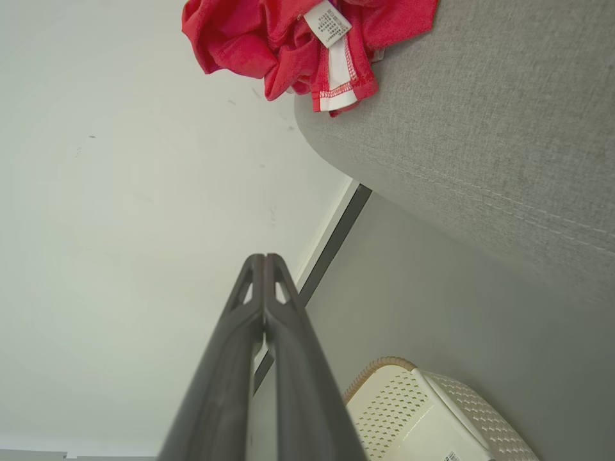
**Q: distance between the spot at (122, 49) and the spot at (11, 439)?
Options: 152.1 inches | 42.7 inches | 80.5 inches | 287.1 inches**
42.7 inches

**How far is the spot at (348, 211) from the spot at (159, 290)?
Options: 18.6 inches | 11.8 inches | 29.1 inches**
18.6 inches

**Estimate, in the real 3D scene, the distance from the spot at (151, 265) to the spot at (491, 403).
Options: 8.3 inches | 25.9 inches | 17.7 inches | 12.1 inches**
25.9 inches

**Of the spot at (159, 290) and the spot at (364, 173), which sits deeper in the scene?
Options: the spot at (159, 290) | the spot at (364, 173)**
the spot at (159, 290)

